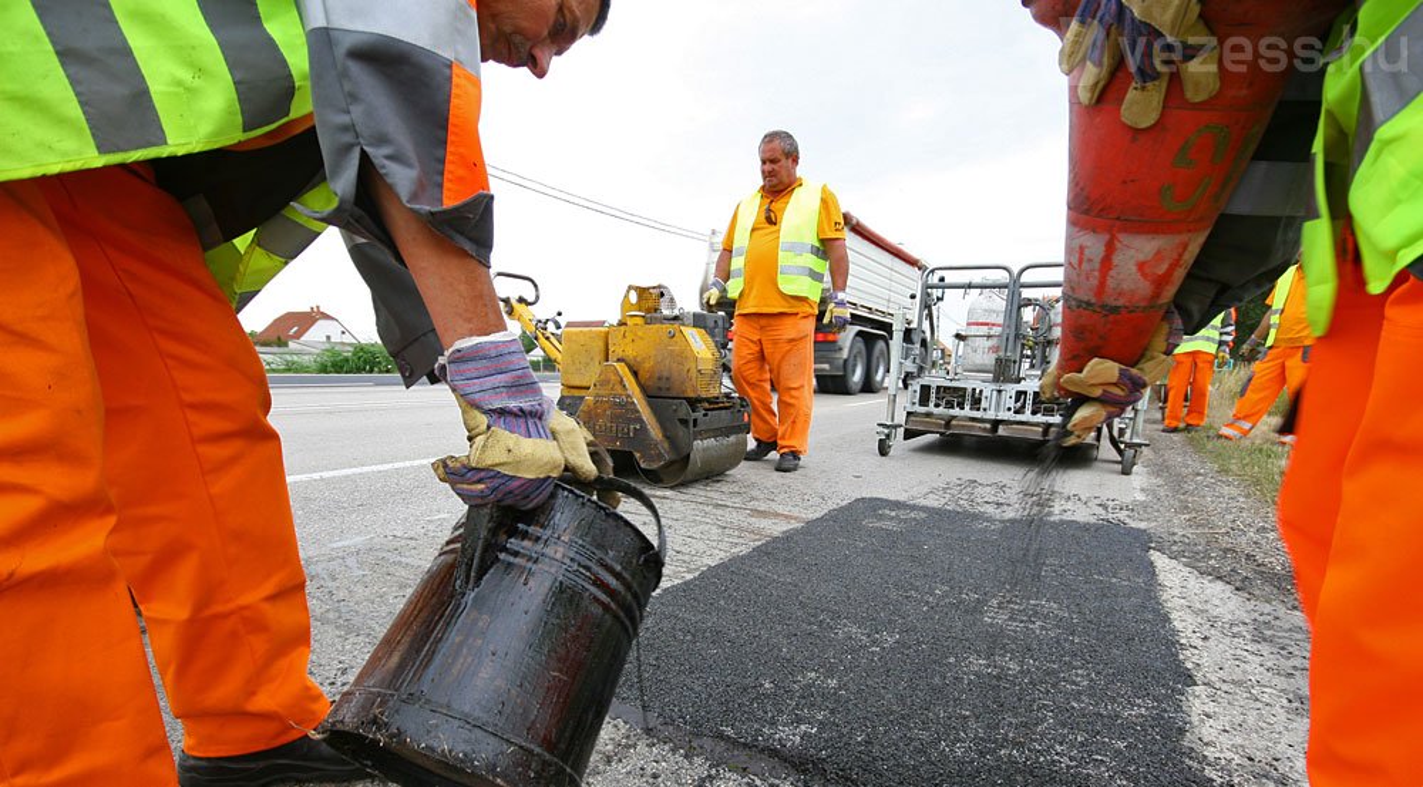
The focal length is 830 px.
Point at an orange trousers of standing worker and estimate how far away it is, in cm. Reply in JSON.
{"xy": [781, 369], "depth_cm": 427.3}
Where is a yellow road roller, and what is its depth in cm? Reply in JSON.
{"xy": [646, 384], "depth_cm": 376.5}
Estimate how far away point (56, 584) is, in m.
1.248
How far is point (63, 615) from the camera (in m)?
1.251
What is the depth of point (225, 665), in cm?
157.9
